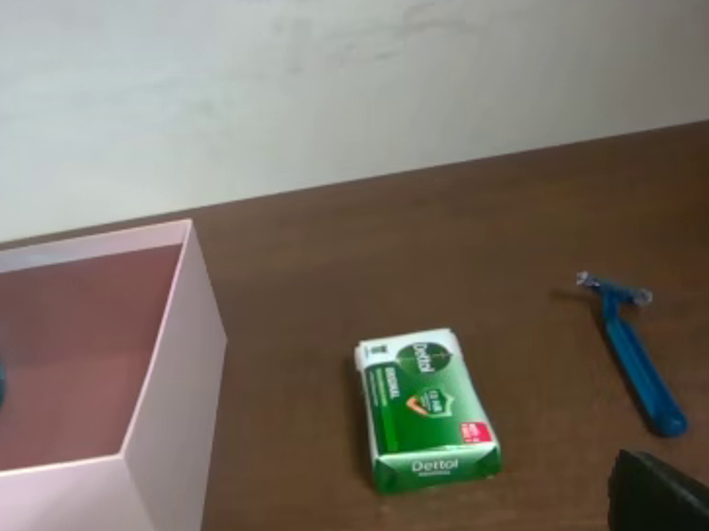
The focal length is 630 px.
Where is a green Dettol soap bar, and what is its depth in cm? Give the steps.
Location: (431, 434)
Edges: (368, 418), (477, 400)
Apparent size = √((477 − 368)² + (418 − 400)²) = 110 px
Physical size ≈ 5.3 cm
Distance from the camera = focal length × physical size ÷ apparent size = 630 × 5.3 ÷ 110 = 30.4 cm
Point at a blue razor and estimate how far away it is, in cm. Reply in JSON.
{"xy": [665, 417], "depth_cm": 29.4}
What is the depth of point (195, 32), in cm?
56.4
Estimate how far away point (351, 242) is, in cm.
51.6
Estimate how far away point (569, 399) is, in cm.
32.5
